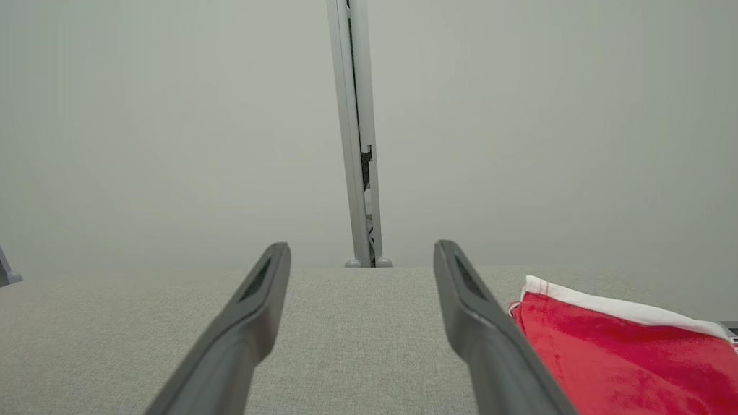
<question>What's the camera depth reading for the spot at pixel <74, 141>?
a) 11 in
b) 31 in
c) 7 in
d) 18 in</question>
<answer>b) 31 in</answer>
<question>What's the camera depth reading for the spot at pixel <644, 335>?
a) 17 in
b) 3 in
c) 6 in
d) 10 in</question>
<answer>d) 10 in</answer>
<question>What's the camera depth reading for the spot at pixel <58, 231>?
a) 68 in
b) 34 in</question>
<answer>b) 34 in</answer>
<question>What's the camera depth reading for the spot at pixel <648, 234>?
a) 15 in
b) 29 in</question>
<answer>b) 29 in</answer>
